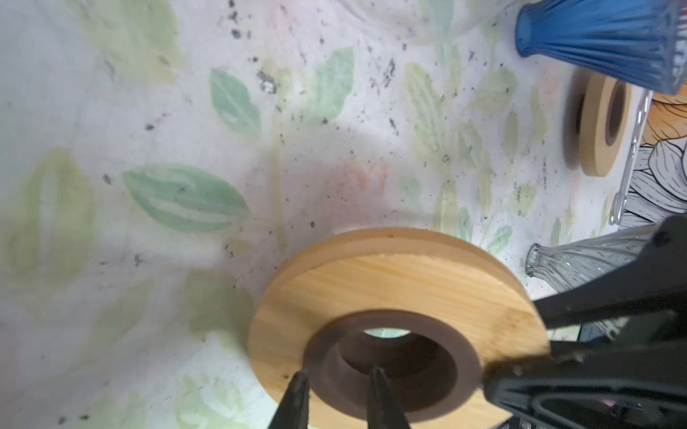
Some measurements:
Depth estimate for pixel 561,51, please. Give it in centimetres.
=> 19.0 cm.
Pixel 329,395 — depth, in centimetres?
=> 10.7 cm.
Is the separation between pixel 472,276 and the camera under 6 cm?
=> Nope.
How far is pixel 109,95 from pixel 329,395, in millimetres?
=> 110 mm.
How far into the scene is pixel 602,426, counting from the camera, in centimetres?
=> 9.8 cm.
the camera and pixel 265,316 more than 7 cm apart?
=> Yep.
